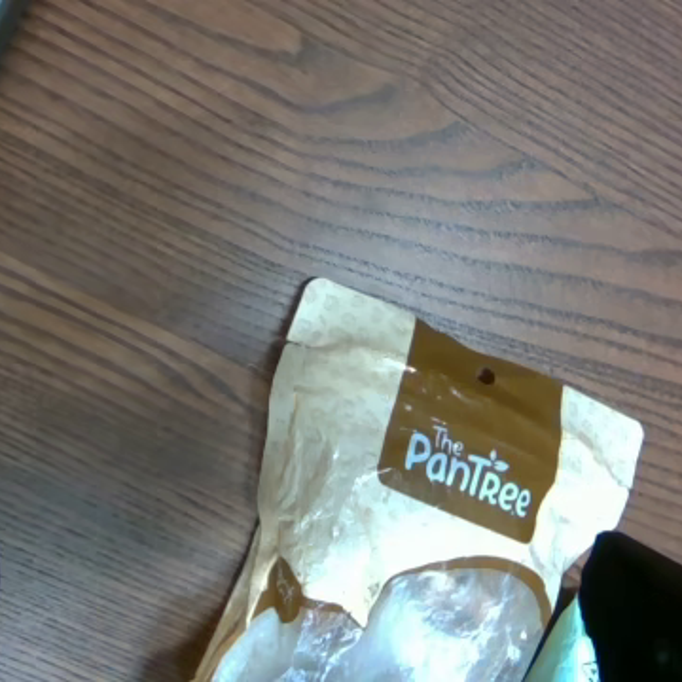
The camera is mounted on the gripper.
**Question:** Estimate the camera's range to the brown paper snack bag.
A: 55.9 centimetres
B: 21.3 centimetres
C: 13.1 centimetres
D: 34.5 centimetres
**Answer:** B: 21.3 centimetres

